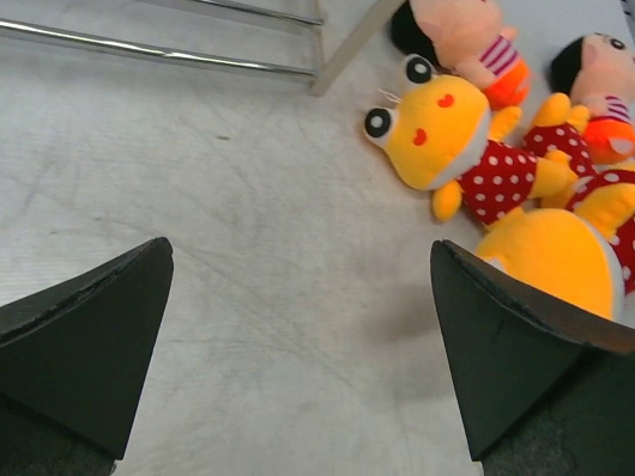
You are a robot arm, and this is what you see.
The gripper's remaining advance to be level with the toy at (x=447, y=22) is 14 inches.
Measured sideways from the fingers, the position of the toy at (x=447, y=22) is 5 inches to the right.
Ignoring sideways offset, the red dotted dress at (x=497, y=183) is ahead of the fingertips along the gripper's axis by 9 inches.
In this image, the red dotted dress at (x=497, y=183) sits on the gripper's right.
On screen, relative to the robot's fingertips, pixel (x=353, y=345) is lower.
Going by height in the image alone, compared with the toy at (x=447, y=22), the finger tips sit lower.
